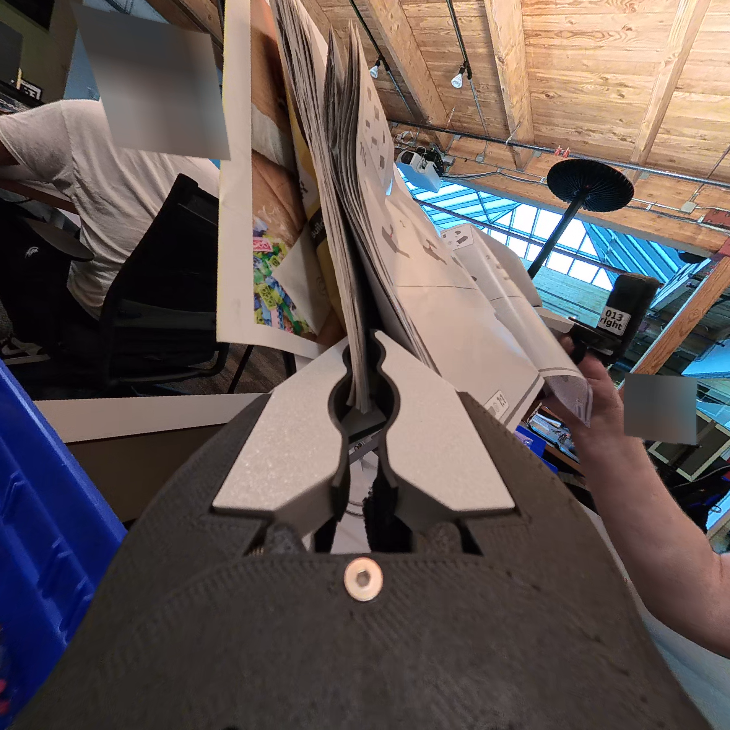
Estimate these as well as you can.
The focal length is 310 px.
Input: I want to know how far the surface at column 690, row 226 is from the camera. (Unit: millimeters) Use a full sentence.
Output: The camera is separated from the surface at column 690, row 226 by 3296 millimeters.
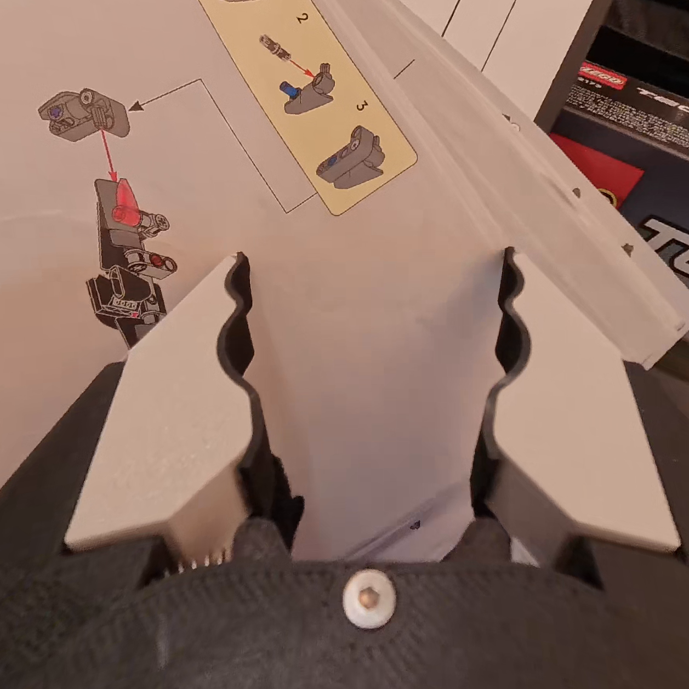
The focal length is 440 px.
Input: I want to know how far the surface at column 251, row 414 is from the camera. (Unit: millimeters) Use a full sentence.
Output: The camera is separated from the surface at column 251, row 414 by 79 millimeters.
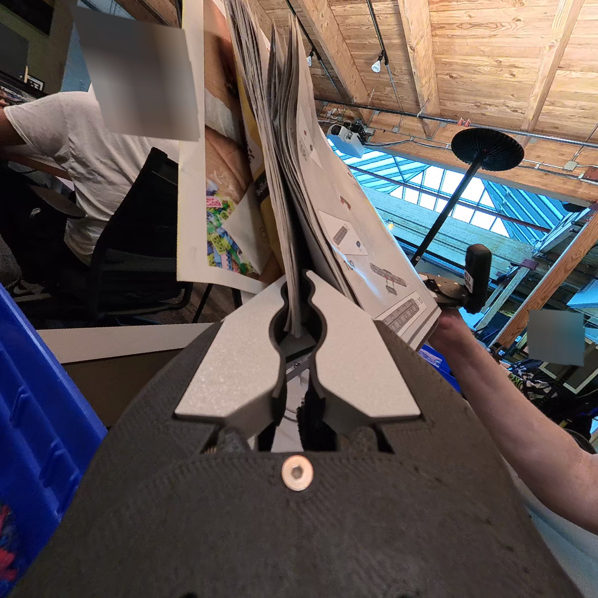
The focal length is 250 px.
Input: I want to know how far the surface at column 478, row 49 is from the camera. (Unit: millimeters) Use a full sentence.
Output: The camera is separated from the surface at column 478, row 49 by 2670 millimeters.
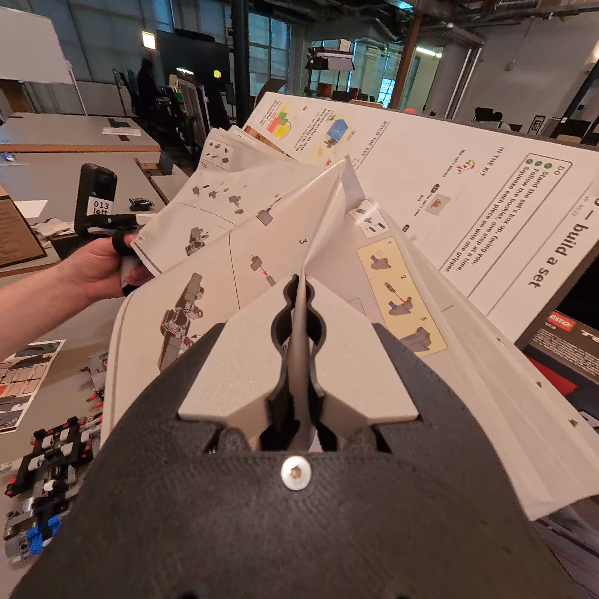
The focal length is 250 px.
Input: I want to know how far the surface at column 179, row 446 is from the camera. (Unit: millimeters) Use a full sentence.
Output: The camera is separated from the surface at column 179, row 446 by 57 millimeters.
